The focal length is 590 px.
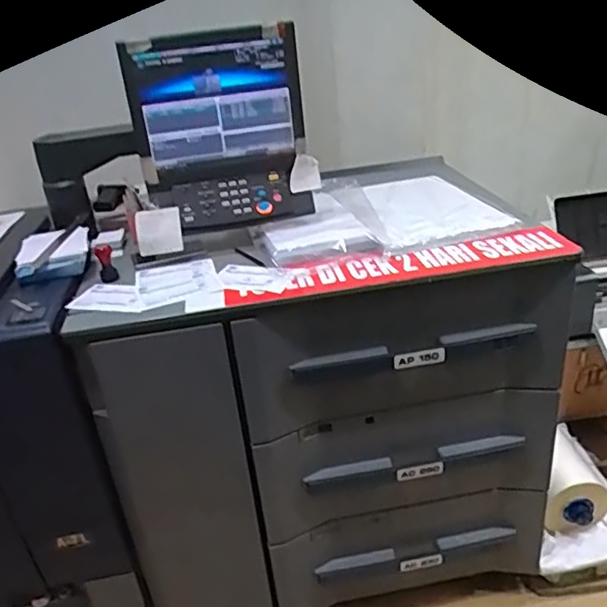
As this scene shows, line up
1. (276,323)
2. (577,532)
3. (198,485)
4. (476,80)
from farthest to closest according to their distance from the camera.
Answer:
(476,80) → (577,532) → (198,485) → (276,323)

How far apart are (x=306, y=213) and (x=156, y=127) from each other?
1.206 ft

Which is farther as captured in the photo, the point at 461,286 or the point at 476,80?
the point at 476,80

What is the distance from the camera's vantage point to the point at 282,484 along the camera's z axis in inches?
52.65

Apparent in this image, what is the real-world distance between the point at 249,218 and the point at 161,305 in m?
0.31

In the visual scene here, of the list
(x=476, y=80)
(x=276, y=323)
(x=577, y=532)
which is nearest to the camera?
(x=276, y=323)

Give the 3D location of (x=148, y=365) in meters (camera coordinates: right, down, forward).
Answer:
(-0.292, 0.116, 1.111)

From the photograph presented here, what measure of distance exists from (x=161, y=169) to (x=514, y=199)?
1.53 m

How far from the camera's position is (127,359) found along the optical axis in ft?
3.61

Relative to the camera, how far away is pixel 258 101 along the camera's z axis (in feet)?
4.22

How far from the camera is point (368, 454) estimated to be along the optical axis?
1339mm

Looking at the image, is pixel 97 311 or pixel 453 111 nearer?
pixel 97 311

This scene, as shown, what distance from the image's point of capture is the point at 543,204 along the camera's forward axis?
228.9 cm

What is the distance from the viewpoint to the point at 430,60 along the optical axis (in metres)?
2.08

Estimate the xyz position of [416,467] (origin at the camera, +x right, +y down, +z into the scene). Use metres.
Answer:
(0.256, 0.373, 1.341)

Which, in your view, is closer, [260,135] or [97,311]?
[97,311]

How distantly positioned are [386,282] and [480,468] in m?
0.58

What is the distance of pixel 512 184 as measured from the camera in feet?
7.44

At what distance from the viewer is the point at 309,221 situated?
131.3 centimetres

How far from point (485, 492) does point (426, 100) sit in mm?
1385

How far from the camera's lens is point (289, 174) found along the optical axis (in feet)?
4.24

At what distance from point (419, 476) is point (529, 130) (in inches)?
57.45

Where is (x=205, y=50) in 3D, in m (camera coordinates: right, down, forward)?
(-0.198, -0.512, 1.195)
